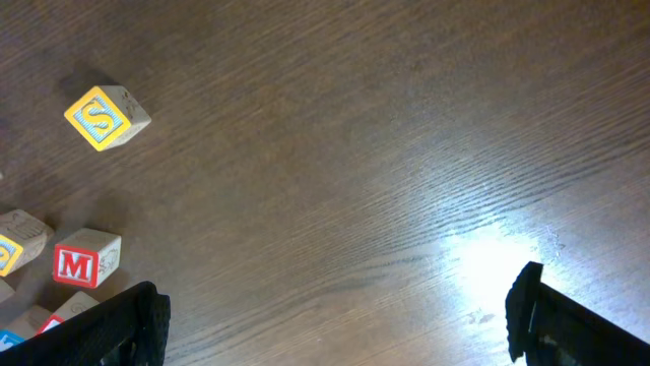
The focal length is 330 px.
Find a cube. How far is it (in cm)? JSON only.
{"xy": [107, 116], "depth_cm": 20.5}
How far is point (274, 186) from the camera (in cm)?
25.6
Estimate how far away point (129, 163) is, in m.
0.246
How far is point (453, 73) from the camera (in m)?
0.239
